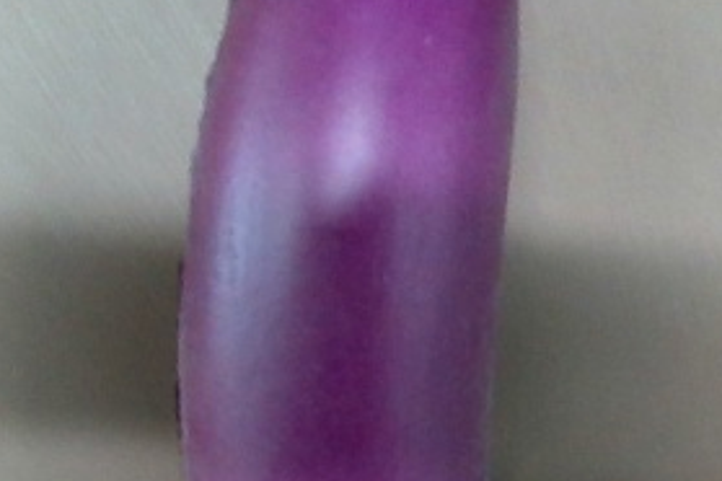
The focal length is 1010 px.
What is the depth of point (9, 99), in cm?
13.7
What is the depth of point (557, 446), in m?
0.166
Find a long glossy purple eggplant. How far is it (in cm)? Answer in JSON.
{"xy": [353, 159], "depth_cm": 10.3}
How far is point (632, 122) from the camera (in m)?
0.157
